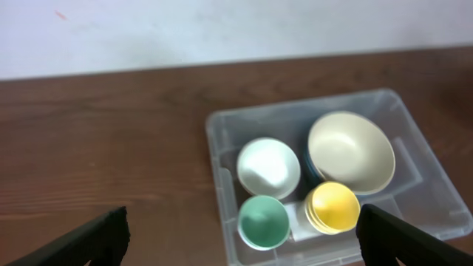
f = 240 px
To grab the yellow cup at (332, 204), do I steer left or right?
right
How far does the teal cup at (263, 218) sit to either side of the jaws? (in cm)
right: 4.1 centimetres
Please tell me the depth of the teal cup at (263, 218) as seen from the camera. (in cm)
39.1 centimetres
Along the tool's up/down axis, how far is the teal cup at (263, 218) from the gripper's pointing line? (in cm)
down: 22.4 centimetres
